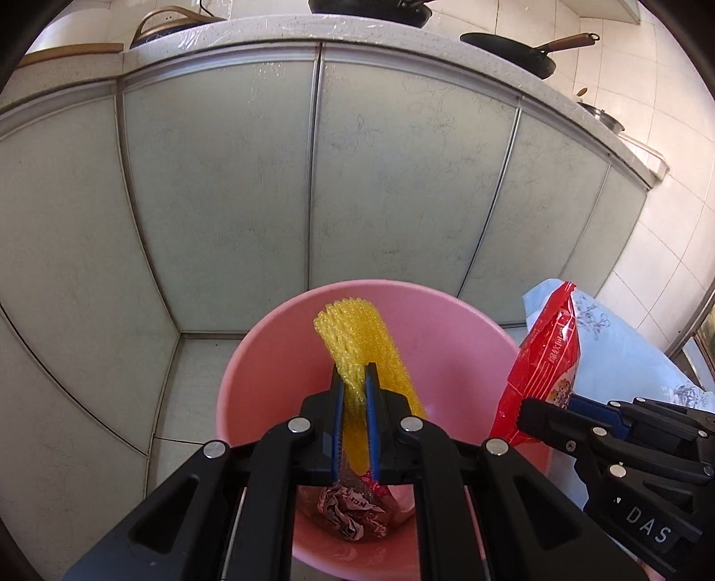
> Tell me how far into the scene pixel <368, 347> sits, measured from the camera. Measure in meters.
Roughly 0.123 meters.
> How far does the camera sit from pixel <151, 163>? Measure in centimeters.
Roughly 36.4 centimeters.
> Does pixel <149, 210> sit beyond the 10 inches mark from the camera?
Yes.
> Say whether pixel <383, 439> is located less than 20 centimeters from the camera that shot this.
Yes.
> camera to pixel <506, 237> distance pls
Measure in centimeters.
Roughly 60.5 centimeters.
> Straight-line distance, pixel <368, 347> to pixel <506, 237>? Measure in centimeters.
Roughly 63.6 centimeters.
